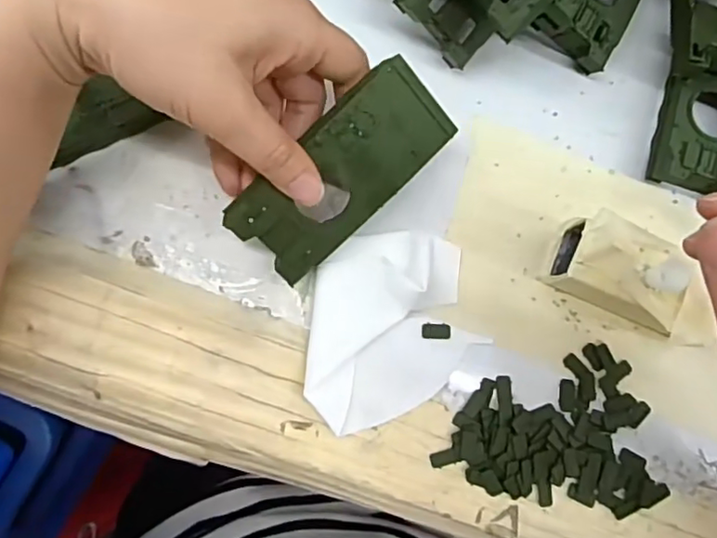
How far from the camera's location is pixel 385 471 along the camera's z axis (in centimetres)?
28.7

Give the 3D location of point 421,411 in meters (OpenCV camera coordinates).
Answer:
(0.031, 0.069, 0.292)

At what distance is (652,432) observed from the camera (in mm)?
300

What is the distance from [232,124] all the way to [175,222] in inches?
3.51

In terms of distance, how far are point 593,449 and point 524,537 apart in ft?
0.179

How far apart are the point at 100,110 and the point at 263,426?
6.51 inches

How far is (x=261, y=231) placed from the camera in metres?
0.267

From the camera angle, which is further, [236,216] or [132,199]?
[132,199]

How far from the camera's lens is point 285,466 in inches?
11.20

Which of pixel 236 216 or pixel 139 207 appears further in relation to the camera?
pixel 139 207

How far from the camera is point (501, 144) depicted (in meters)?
0.310

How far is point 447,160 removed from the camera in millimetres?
307

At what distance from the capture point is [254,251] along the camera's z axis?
294mm

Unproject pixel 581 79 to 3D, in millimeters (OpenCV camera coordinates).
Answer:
(121, -103, 319)

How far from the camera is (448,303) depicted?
0.978ft

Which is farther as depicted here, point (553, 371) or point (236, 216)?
point (553, 371)

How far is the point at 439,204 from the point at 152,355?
0.512 feet

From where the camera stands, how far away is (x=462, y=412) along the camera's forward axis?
291 mm

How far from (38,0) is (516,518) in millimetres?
287

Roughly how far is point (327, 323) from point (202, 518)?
0.645 ft

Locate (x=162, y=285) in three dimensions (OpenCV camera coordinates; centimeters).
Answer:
(-9.3, 0.8, 28.7)
